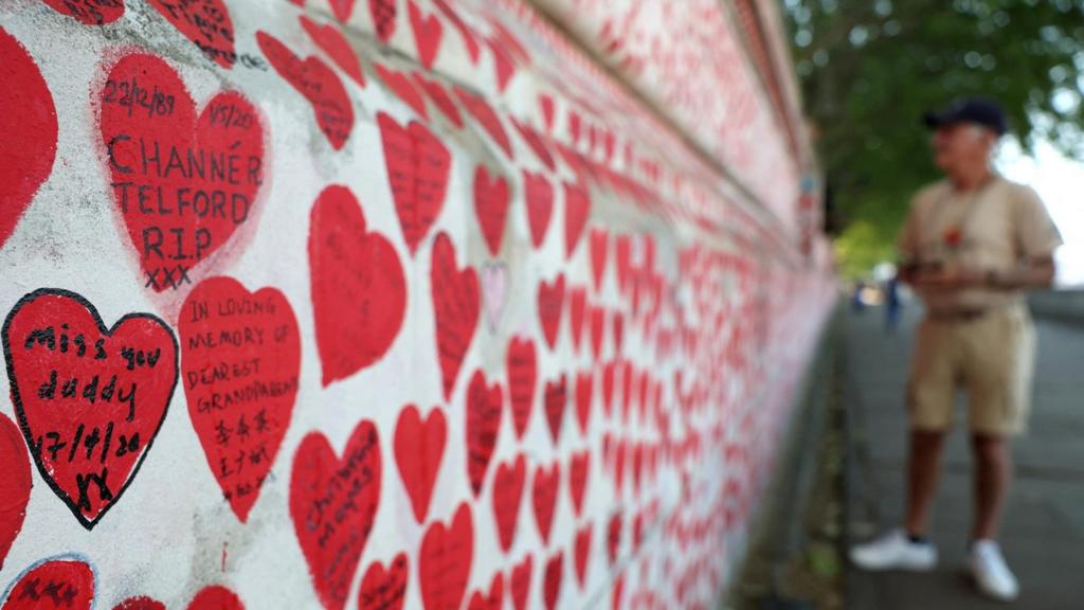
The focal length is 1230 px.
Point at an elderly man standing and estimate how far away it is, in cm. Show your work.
Location: (968, 334)
Opposite edges: (977, 585), (986, 103)
Span in the image = sqrt((986 - 977)**2 + (585 - 103)**2) = 482 px
Physical span ~ 163.9 cm
Distance from the camera = focal length * physical span / span in the image = 1230 * 163.9 / 482 = 418.3 cm
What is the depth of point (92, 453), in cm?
175.0
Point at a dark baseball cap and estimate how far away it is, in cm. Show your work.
Location: (969, 115)
Opposite edges: (922, 115), (1004, 114)
Span in the image = sqrt((1004 - 922)**2 + (115 - 114)**2) = 82 px
Physical span ~ 27.2 cm
Distance from the camera = focal length * physical span / span in the image = 1230 * 27.2 / 82 = 408.0 cm
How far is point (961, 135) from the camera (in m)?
4.137
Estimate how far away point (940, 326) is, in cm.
430.3
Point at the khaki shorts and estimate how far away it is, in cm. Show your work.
Location: (975, 371)
Opposite edges: (908, 409), (1034, 337)
Span in the image = sqrt((1034 - 908)**2 + (409 - 337)**2) = 145 px
Physical span ~ 49.5 cm
Distance from the camera = focal length * physical span / span in the image = 1230 * 49.5 / 145 = 419.9 cm
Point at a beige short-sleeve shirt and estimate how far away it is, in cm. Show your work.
Location: (977, 236)
Opposite edges: (903, 252), (1050, 219)
Span in the image = sqrt((1050 - 903)**2 + (252 - 219)**2) = 151 px
Physical span ~ 50.5 cm
Distance from the camera = focal length * physical span / span in the image = 1230 * 50.5 / 151 = 411.4 cm
